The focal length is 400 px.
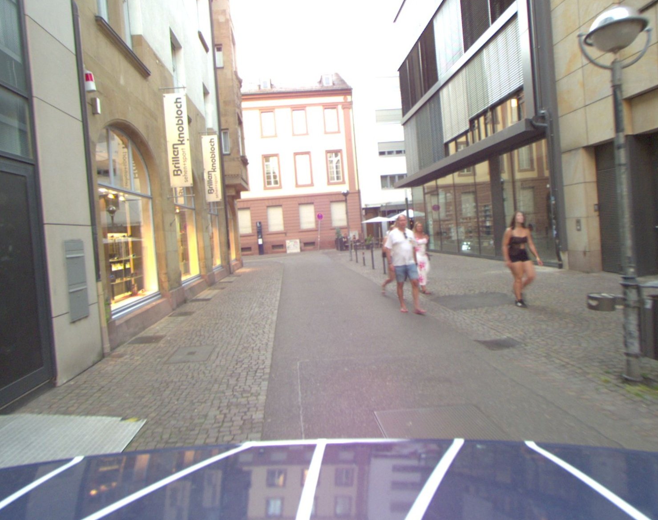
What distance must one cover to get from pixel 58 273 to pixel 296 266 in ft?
54.1

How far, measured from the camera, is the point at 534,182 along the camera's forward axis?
13.2m

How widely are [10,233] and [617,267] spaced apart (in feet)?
37.4

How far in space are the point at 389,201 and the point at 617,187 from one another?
2600 centimetres

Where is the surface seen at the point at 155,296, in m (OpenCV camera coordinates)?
(-3.70, 0.75, 8.62)

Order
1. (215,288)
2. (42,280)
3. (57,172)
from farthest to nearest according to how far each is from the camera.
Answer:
(215,288) > (57,172) > (42,280)

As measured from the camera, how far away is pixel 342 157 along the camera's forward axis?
3445cm

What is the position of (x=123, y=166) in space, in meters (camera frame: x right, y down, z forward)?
(-4.41, -2.01, 8.50)

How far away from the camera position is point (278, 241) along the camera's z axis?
113 ft

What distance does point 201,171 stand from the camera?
13.0 meters

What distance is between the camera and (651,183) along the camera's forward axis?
28.7ft

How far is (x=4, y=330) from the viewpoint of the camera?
148 inches

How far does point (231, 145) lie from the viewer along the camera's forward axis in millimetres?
17280

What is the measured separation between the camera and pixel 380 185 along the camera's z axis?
3492 cm

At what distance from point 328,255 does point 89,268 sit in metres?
22.0

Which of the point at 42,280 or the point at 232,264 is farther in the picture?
the point at 232,264

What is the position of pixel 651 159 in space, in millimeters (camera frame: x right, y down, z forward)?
(6885, -2154, 8665)

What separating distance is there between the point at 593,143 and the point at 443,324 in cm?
612

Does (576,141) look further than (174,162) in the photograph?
Yes

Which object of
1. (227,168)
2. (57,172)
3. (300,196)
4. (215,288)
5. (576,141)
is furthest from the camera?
(300,196)

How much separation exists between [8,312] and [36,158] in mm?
1684

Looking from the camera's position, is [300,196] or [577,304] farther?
[300,196]

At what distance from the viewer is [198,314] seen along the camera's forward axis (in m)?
9.10
